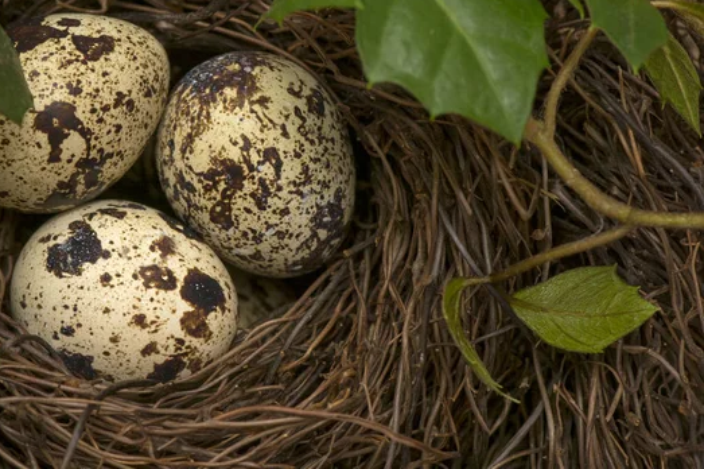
**Question:** How far back from the lens is the vine stem @ (555, 255), in meters?
**Answer:** ~0.186 m.

**Question:** What's the overall length of the vine stem @ (555, 255), in meters?
**Answer:** ~0.023 m.

**Question:** Do you think the speckled egg @ (124, 293) or the green leaf @ (451, 30) is closer to the camera?
**Answer:** The green leaf.

**Question:** the speckled egg @ (124, 293), width
Use meters.
**Answer:** ~0.024 m.

